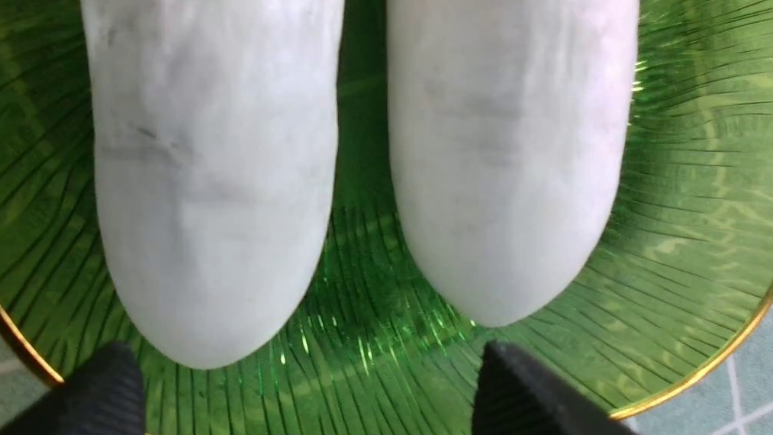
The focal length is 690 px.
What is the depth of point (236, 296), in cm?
14.4
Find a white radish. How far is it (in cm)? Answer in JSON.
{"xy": [212, 12], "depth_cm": 12.3}
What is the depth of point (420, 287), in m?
0.202
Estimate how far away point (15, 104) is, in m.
0.159
